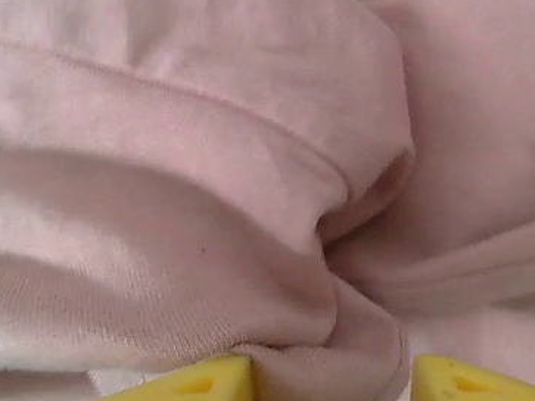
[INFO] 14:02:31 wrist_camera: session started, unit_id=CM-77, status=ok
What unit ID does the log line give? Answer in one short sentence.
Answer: The unit ID is CM-77.
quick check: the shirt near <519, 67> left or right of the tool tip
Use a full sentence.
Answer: From the hand's current position, the shirt near <519, 67> is to the right.
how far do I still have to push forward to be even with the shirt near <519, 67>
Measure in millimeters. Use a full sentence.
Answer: Looking down the gripper's axis, the fingertips are behind the shirt near <519, 67> by 61 mm.
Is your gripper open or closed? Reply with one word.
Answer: Open
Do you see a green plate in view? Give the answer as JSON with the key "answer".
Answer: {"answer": "no"}
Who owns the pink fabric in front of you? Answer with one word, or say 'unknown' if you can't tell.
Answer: Unknown
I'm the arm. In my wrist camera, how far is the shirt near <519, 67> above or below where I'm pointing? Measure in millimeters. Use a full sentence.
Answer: Looking through the wrist camera, the vertical separation between the gripper's forward line and the shirt near <519, 67> is 35 mm up.
